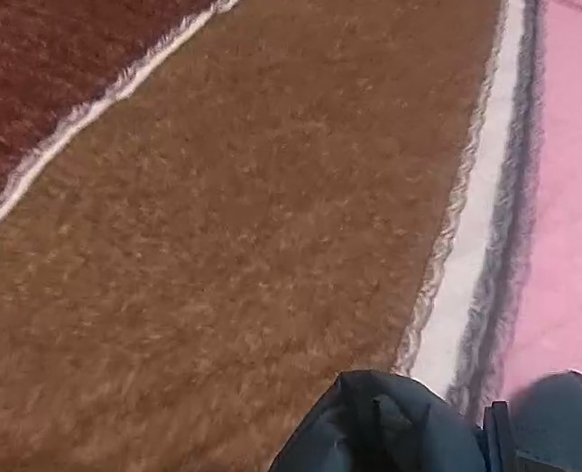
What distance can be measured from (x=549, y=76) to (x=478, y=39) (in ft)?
0.300

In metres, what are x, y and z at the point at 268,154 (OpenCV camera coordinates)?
(-0.017, -0.058, 0.398)

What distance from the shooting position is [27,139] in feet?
1.200

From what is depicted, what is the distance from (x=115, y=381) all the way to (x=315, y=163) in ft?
0.678

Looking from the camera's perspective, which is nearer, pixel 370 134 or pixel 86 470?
pixel 86 470

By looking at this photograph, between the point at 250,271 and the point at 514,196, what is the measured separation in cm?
22.2

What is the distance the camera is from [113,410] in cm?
26.7

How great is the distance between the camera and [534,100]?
519 mm

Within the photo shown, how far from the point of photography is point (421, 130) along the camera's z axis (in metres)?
0.450

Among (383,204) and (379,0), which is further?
(379,0)

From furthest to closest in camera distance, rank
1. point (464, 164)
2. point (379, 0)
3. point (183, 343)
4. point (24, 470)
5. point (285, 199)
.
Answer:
point (379, 0), point (464, 164), point (285, 199), point (183, 343), point (24, 470)

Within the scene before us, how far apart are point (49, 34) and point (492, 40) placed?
0.468 m

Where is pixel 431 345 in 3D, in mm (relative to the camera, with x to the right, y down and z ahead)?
(83, 66, 322)

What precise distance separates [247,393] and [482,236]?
20.5cm

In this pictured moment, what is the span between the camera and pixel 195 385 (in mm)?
283

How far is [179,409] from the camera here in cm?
27.3

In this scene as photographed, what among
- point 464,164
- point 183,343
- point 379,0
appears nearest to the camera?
point 183,343

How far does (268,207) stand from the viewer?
0.366 meters

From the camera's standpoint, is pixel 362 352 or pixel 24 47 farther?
pixel 24 47

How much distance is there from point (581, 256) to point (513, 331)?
0.107m

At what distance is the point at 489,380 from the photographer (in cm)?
31.1

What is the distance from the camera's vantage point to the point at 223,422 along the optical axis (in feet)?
0.897

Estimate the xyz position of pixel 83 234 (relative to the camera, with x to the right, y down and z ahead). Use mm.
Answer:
(-129, -3, 329)
